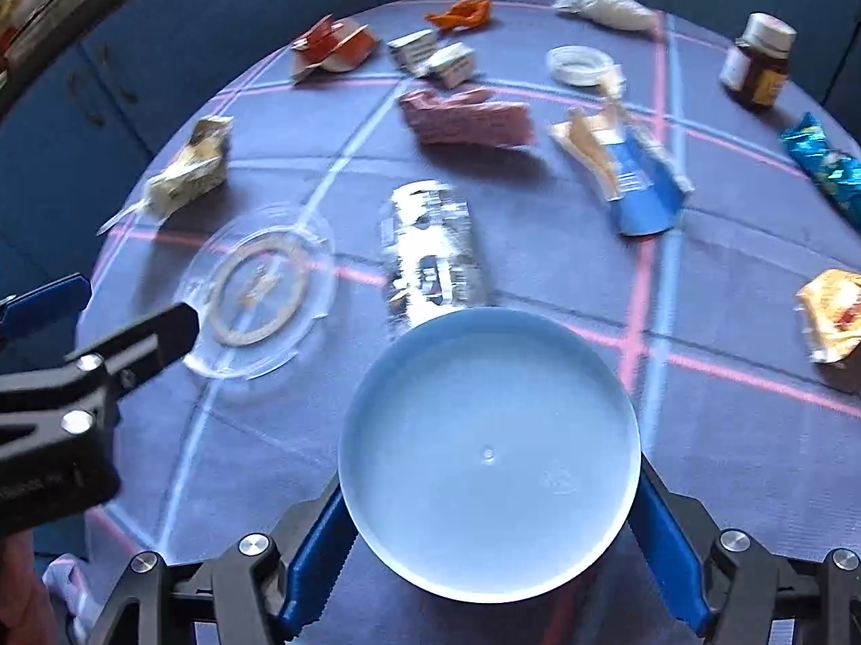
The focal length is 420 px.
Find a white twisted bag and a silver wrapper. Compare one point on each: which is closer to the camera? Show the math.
White twisted bag: pixel (603, 6), depth ≈ 24.1 cm
Silver wrapper: pixel (430, 253), depth ≈ 14.7 cm
Depths: 14.7 < 24.1
Closer to the camera: silver wrapper
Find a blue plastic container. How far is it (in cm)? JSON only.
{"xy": [488, 454], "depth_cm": 9.1}
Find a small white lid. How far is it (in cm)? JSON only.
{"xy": [580, 65], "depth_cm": 22.9}
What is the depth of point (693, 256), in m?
0.168
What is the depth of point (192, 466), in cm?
14.0
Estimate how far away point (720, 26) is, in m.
0.262
